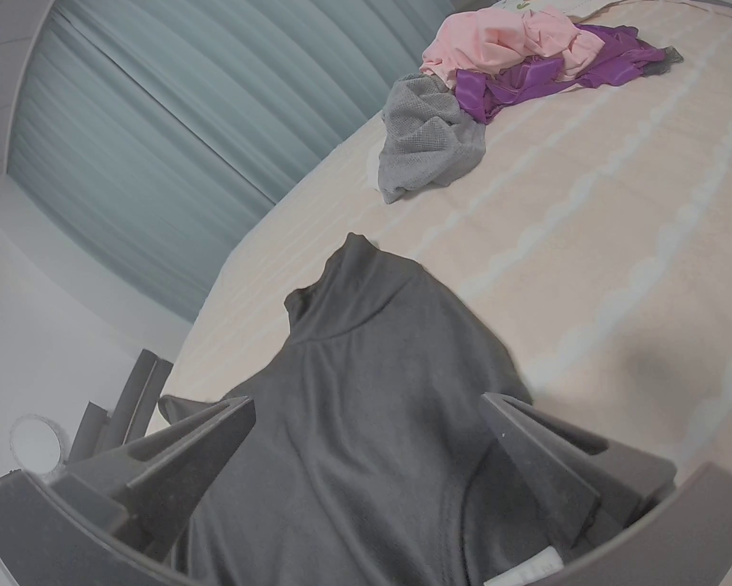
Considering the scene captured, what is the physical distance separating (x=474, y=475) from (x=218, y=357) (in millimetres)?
492

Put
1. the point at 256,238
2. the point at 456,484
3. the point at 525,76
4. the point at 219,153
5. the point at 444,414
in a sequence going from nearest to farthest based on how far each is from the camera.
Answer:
1. the point at 456,484
2. the point at 444,414
3. the point at 525,76
4. the point at 256,238
5. the point at 219,153

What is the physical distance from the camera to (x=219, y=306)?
2.308ft

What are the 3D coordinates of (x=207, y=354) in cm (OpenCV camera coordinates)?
(-37.7, 15.0, 51.9)

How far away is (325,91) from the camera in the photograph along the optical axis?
1069 mm

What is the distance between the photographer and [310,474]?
162mm

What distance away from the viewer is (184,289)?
187.4 centimetres

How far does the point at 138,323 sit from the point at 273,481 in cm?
252.5

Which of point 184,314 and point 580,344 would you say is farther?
point 184,314

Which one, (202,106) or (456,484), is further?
(202,106)

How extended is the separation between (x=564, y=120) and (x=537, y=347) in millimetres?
251

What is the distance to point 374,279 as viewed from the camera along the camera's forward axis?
0.23m

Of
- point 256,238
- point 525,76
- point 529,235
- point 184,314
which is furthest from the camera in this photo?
point 184,314

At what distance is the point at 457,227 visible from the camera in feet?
0.69

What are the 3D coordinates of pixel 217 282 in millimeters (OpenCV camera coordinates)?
(-713, -46, 1074)

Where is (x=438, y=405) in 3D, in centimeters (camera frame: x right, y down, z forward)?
(4.3, 6.6, 13.6)

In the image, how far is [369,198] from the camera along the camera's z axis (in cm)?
38.0

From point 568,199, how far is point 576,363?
12.3 centimetres

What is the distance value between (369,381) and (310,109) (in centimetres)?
145.4

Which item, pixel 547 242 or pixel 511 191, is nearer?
pixel 547 242

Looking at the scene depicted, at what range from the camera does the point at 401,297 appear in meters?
0.20

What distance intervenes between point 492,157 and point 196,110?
63.44 inches

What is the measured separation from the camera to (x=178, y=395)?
1.702 feet
